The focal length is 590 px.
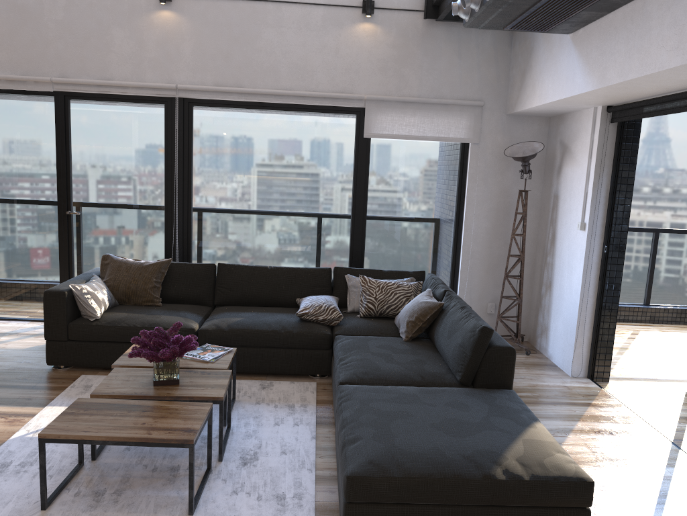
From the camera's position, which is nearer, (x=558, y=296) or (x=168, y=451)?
(x=168, y=451)

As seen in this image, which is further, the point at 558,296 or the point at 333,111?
the point at 333,111

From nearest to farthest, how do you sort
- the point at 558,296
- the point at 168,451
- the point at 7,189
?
1. the point at 168,451
2. the point at 558,296
3. the point at 7,189

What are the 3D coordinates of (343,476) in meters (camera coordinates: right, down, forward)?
(0.00, 0.83, 2.36)

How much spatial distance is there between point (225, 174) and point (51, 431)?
320cm

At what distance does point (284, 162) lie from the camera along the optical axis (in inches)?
210

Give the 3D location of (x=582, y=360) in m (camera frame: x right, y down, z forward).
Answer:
(1.85, 0.72, 4.62)

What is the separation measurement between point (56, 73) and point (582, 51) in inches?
164

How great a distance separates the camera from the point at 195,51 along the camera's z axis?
507 cm

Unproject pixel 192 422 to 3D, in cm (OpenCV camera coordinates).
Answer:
(-68, 70, 268)

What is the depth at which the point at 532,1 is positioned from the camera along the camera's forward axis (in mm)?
3261

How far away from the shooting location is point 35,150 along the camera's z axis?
17.1 ft

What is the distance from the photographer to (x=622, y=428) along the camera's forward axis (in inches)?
146

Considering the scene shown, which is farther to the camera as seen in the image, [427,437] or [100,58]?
[100,58]

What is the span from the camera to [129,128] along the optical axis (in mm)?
5232

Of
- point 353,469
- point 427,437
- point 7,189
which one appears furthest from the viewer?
point 7,189

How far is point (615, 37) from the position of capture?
131 inches

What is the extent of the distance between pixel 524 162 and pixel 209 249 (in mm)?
2881

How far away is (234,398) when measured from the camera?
382 centimetres

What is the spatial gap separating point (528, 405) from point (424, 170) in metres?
2.33

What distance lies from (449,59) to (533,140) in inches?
40.8

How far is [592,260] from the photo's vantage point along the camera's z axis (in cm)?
449

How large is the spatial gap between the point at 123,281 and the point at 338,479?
2.68 meters
